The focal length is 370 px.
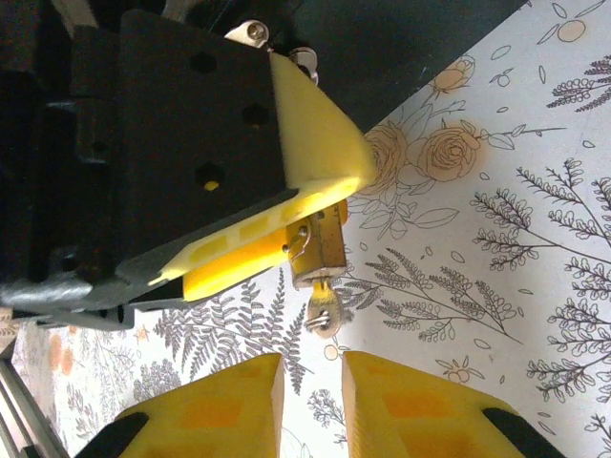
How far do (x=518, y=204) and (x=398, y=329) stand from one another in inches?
2.97

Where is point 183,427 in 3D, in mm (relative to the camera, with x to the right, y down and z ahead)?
(-20, 33, 60)

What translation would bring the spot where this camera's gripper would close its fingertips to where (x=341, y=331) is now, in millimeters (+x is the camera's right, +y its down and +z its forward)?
(16, 18, 100)

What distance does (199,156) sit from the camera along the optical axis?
0.07m

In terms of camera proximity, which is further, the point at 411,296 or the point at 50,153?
the point at 411,296

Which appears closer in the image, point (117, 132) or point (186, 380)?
point (117, 132)

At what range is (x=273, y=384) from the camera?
0.07 m

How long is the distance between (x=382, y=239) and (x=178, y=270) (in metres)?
0.12

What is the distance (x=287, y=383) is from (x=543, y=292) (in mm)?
138

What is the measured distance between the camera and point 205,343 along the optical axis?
0.852 feet

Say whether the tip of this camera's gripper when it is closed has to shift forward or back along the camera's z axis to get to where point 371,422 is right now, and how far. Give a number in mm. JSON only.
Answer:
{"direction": "back", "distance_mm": 33}

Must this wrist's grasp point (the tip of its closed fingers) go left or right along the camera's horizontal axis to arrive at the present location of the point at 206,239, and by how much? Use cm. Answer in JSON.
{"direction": "left", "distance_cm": 2.2}

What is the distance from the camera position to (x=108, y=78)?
0.08 metres

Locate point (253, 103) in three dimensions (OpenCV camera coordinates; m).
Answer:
(-0.012, -0.027, 0.080)

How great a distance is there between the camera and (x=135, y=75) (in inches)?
3.00

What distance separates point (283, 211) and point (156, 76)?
1.53 inches

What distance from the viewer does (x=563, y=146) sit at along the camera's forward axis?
0.14 meters

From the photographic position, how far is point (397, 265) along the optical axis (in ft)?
0.59

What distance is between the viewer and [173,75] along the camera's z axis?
7.8 cm

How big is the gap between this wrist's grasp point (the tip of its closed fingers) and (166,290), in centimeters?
5.0

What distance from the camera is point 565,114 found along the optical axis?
0.478ft

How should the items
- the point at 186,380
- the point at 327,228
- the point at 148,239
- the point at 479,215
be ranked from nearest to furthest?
the point at 148,239, the point at 327,228, the point at 479,215, the point at 186,380

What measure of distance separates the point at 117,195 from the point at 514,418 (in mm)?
80

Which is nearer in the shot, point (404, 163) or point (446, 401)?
point (446, 401)

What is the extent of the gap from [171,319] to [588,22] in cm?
30.2

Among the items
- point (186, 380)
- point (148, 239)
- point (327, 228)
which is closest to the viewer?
point (148, 239)

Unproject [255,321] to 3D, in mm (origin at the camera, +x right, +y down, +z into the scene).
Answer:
(-33, 58, 233)
